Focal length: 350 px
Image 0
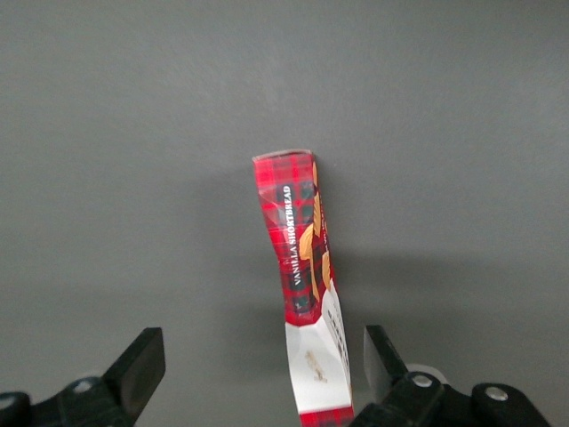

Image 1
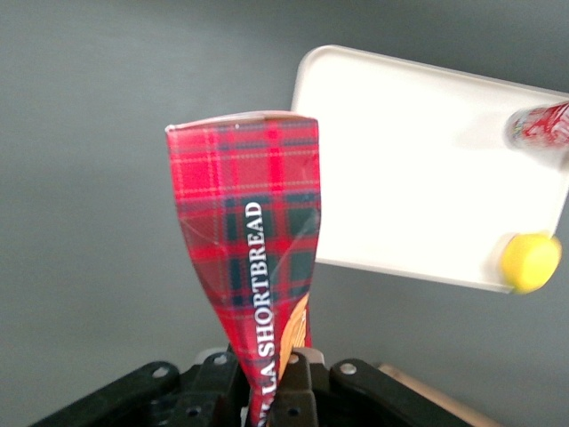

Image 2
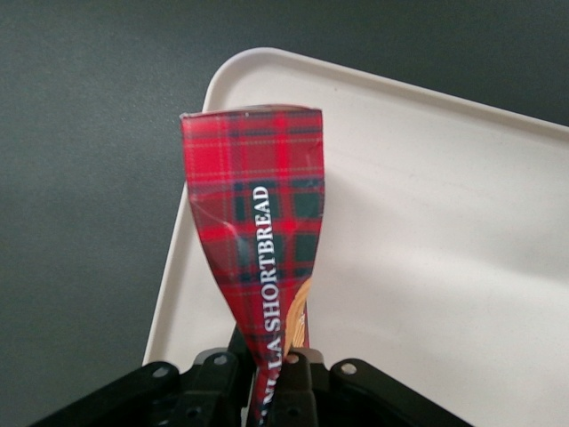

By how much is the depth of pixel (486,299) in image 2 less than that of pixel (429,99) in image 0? 10.2 cm
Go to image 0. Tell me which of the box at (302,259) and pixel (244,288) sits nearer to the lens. The box at (302,259)
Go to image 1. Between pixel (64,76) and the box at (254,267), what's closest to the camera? The box at (254,267)
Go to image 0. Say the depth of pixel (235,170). 34.0 cm
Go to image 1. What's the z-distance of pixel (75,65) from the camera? 40.7 cm
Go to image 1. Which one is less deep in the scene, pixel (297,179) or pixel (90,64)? Pixel (297,179)
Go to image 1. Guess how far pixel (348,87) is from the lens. 42.6 cm
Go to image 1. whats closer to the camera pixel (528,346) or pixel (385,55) Pixel (385,55)
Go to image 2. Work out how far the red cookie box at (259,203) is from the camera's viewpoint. 9.0 cm
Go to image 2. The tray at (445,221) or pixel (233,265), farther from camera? The tray at (445,221)
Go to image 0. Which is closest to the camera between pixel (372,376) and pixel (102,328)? Pixel (372,376)
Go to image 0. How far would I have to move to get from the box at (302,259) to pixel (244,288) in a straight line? 12.2 cm
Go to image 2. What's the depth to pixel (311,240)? 9.4 cm
